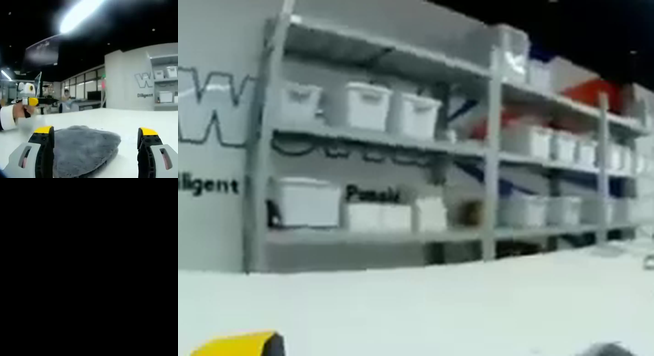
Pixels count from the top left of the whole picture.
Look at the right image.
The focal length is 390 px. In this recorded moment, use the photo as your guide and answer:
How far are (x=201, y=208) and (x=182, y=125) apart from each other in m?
0.530

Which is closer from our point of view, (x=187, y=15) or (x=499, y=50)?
(x=187, y=15)

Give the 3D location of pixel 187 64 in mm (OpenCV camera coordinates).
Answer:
(-1507, -695, 2125)

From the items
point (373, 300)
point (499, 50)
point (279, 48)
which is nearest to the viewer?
point (373, 300)

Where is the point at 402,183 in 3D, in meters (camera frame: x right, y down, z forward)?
(-0.107, 0.042, 2.993)

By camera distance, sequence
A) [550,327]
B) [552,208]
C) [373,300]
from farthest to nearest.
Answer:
1. [552,208]
2. [373,300]
3. [550,327]

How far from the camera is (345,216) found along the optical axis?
7.856 feet

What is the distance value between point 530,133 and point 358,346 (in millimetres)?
2727

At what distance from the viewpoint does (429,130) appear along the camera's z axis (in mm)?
2354

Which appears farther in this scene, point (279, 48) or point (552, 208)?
point (552, 208)

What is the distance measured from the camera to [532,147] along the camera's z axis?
9.713 ft

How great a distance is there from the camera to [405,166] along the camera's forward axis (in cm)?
301.7

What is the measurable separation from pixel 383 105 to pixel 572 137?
6.422ft

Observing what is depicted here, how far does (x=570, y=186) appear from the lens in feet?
13.604

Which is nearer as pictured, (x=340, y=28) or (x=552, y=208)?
(x=340, y=28)

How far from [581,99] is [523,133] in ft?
6.292

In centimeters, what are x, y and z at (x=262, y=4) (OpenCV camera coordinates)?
(-113.0, -119.0, 240.9)

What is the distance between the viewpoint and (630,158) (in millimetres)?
3851

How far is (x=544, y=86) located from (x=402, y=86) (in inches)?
47.54

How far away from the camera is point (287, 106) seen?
203.1cm

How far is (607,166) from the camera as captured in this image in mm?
3473

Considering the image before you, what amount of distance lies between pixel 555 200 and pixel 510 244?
22.71 inches

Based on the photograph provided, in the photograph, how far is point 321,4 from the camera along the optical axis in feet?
8.745
